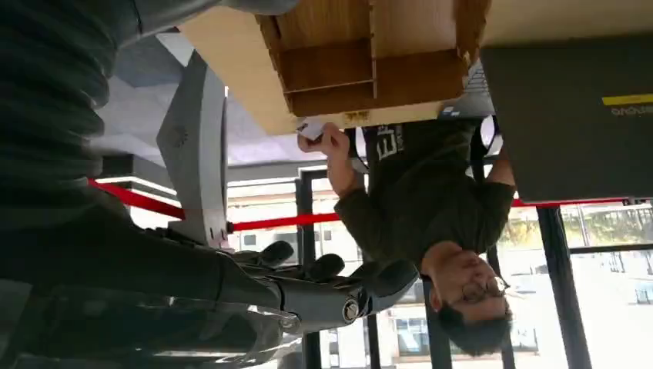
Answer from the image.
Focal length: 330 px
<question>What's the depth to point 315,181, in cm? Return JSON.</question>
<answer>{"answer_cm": 389.2}</answer>
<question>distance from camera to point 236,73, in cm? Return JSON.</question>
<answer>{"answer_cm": 52.9}</answer>
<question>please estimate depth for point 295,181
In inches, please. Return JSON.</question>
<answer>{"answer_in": 151.4}</answer>
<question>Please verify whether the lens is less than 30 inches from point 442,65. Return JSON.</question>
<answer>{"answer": true}</answer>
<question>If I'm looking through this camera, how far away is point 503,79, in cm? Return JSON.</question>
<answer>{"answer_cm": 47.2}</answer>
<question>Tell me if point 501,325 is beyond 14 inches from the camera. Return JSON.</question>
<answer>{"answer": true}</answer>
